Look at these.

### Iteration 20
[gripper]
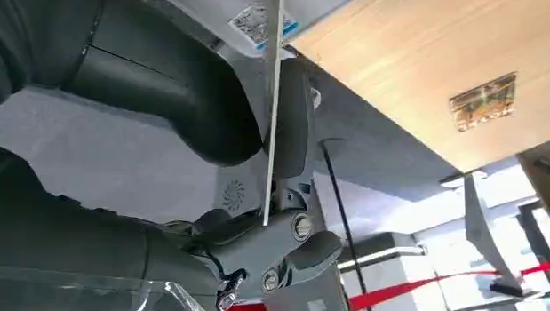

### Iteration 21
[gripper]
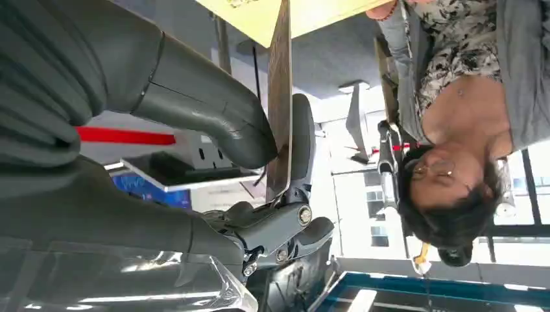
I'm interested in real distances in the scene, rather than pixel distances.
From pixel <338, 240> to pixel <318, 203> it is 100.9 centimeters.
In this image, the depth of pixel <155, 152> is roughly 116.9 centimeters.
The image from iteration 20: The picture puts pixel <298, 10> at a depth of 16.4 centimeters.
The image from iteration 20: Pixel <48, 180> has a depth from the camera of 192.8 centimeters.
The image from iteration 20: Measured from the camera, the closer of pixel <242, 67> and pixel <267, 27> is pixel <267, 27>.
